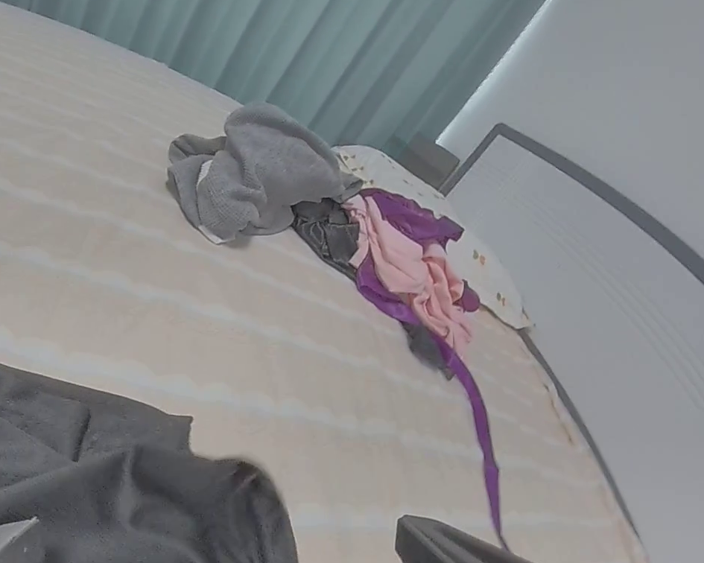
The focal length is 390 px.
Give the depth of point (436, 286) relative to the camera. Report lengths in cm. 54.8
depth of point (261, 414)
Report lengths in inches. 9.1
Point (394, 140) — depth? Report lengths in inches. 68.2
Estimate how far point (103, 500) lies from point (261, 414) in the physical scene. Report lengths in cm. 12.4
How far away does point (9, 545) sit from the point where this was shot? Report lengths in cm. 5.0
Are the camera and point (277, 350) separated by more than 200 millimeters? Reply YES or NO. YES.
